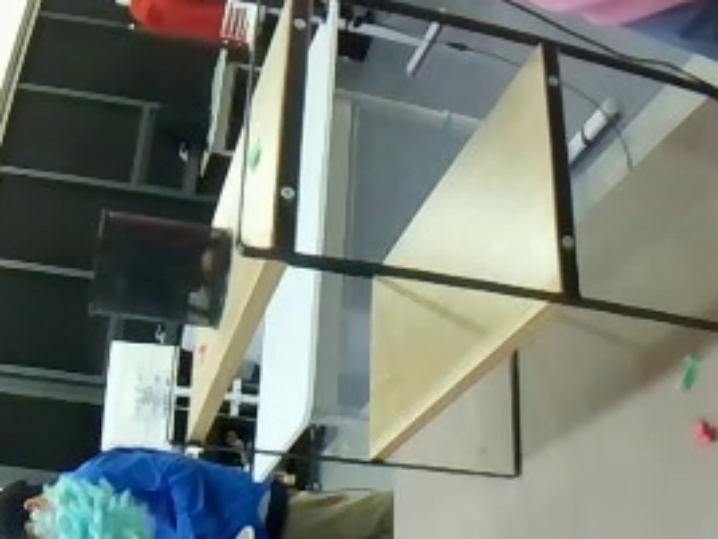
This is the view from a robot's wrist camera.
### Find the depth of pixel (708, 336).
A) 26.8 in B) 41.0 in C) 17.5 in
A

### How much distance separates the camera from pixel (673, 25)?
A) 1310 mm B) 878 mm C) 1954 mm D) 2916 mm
B

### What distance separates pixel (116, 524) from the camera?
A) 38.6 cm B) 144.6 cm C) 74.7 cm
C

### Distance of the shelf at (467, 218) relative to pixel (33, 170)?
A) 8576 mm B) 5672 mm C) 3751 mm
B

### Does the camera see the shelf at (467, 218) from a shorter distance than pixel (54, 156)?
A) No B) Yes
B

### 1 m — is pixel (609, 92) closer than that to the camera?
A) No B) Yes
A

